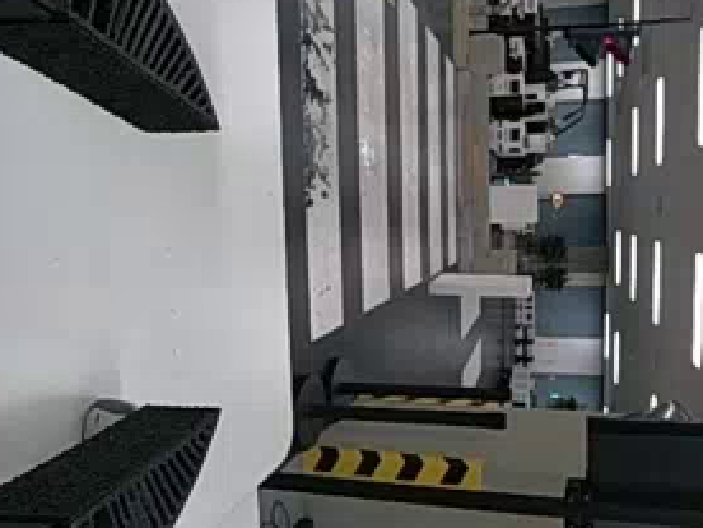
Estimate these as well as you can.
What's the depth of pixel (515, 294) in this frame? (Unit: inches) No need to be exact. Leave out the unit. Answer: 194
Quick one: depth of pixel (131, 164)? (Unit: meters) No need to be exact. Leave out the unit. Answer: 0.45
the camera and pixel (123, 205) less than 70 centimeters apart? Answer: yes
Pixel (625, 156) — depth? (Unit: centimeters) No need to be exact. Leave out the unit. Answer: 1057
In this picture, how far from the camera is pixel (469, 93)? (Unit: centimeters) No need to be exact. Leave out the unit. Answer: 697
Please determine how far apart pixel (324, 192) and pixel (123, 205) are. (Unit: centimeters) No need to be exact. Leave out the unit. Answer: 229
